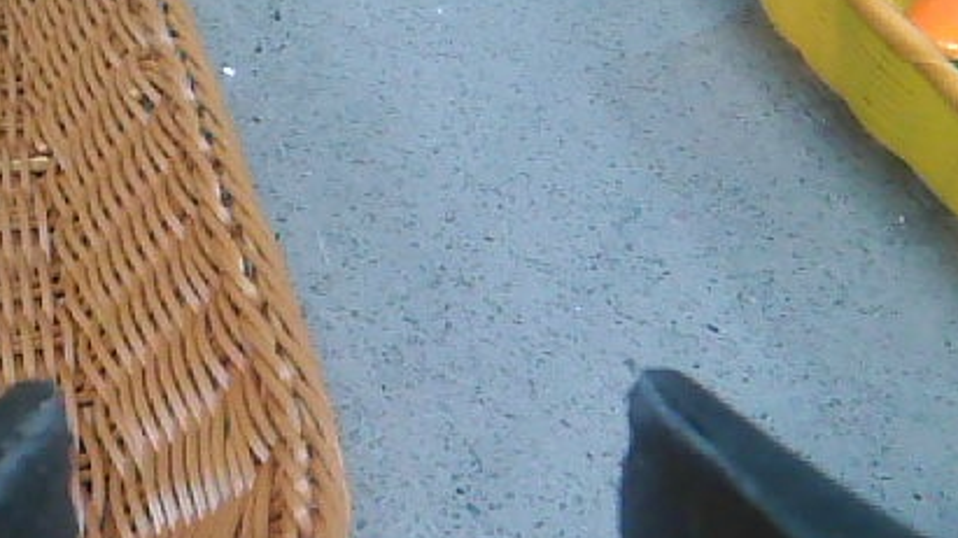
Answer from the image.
- Would the gripper still be short of the carrot at (954, 8) after advancing 0.5m in the direction it points? (yes/no)
- No
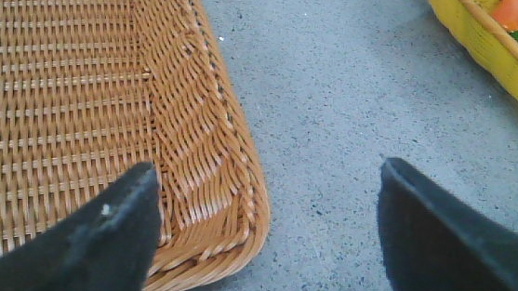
- Would the gripper still be short of the brown basket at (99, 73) after advancing 0.3m in the direction it points? (yes/no)
- No
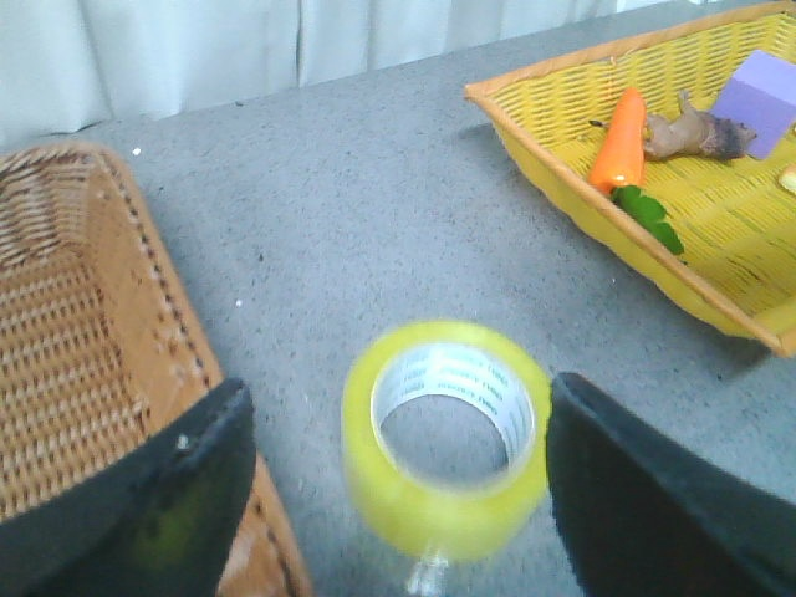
- Would the gripper still be short of the carrot after advancing 0.57m in the direction it points? (yes/no)
- No
